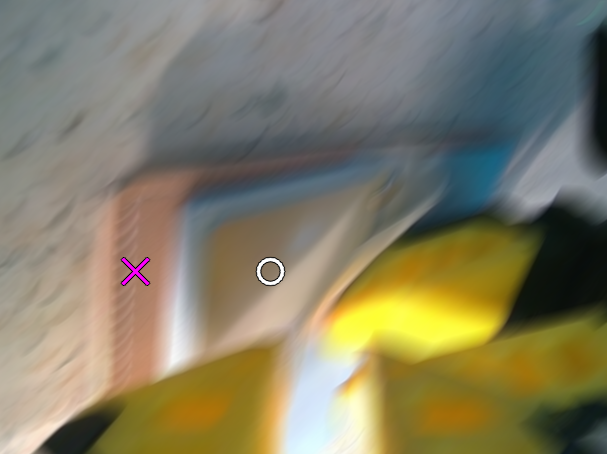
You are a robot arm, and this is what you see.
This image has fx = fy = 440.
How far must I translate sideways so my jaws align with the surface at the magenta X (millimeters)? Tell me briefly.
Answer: 33 mm to the left.
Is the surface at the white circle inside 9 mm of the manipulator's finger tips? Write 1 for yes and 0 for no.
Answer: 0
